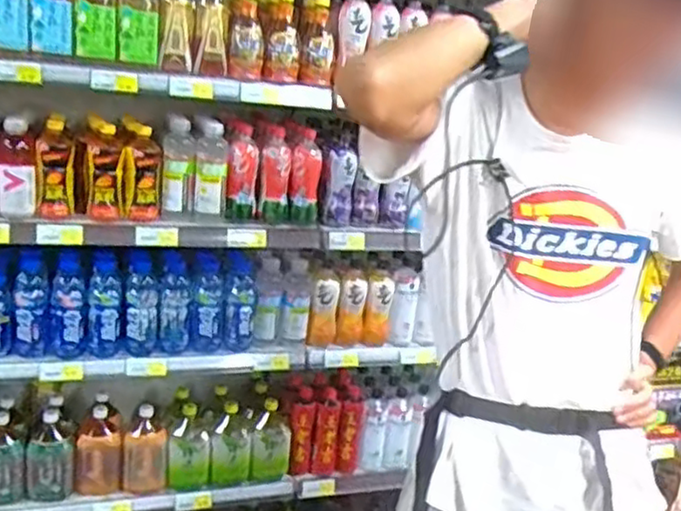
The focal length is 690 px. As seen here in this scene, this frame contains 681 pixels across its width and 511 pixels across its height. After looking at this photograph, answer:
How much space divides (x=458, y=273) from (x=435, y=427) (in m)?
0.236

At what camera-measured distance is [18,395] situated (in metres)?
1.654

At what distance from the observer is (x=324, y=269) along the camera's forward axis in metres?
1.691

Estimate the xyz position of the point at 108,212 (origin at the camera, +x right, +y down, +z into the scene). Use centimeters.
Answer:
(-49.7, -9.2, 148.0)

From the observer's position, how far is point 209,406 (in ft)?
5.744

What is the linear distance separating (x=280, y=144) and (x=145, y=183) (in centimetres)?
30.8

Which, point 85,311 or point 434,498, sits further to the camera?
point 85,311

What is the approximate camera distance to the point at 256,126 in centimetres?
154.5

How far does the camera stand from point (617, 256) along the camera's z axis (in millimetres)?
988

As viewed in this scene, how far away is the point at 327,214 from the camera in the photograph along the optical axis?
63.42 inches

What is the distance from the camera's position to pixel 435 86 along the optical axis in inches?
31.77

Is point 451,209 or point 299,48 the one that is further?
point 299,48

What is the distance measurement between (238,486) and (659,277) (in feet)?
3.576

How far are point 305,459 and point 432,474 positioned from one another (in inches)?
32.35

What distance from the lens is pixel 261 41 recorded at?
1473 millimetres

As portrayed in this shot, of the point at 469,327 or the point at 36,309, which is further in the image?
the point at 36,309

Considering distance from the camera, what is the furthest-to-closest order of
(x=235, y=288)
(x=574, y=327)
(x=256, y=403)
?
(x=256, y=403)
(x=235, y=288)
(x=574, y=327)

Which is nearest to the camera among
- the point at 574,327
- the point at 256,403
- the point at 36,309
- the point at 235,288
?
the point at 574,327

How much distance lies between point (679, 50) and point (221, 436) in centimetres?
128.0

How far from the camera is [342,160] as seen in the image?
160.2 centimetres

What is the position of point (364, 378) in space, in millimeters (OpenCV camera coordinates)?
(67, 340, 1906)

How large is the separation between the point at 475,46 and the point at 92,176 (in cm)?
93.0

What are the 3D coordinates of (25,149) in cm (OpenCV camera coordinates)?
(-64.1, -21.6, 140.8)
